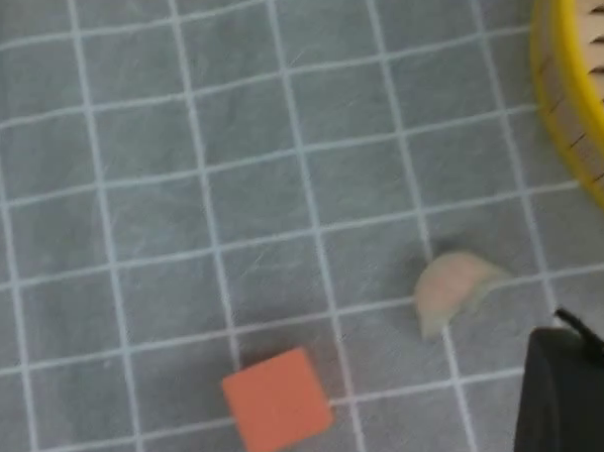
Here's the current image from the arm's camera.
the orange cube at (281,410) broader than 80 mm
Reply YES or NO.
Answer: NO
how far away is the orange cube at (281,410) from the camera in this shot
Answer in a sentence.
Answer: The orange cube at (281,410) sits 0.374 m from the camera.
